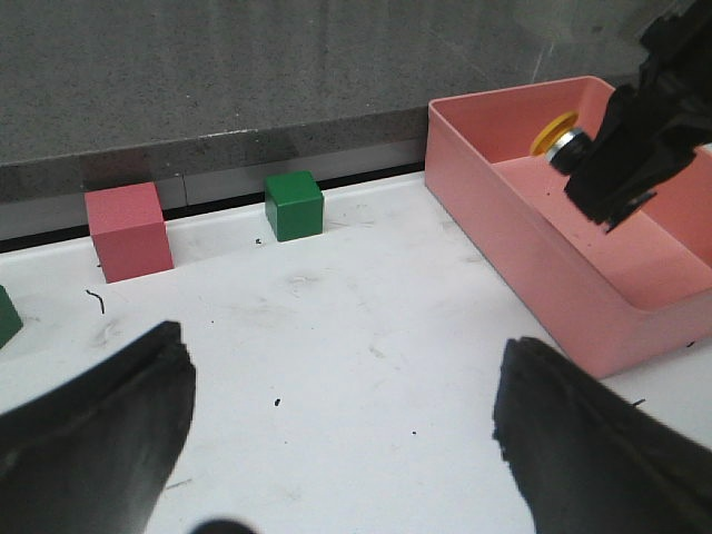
Q1. Distance from camera: which is greater, point (59, 220) or point (352, 389)?
(A) point (59, 220)
(B) point (352, 389)
A1. (A) point (59, 220)

Q2. Looking at this photo, would you say point (274, 59) is nearer to the camera than point (268, 437)?
(A) No
(B) Yes
A2. (A) No

Q3. Say the depth of point (106, 394).
(A) 7.6 cm
(B) 3.9 cm
A3. (A) 7.6 cm

Q4. Point (59, 220) to point (556, 289), how far?
(A) 91.4 cm
(B) 45.9 cm
A4. (B) 45.9 cm

Q5. At what distance from the camera does point (556, 289) appear?
(A) 208.5 cm
(B) 98.0 cm
(C) 46.1 cm
A5. (C) 46.1 cm

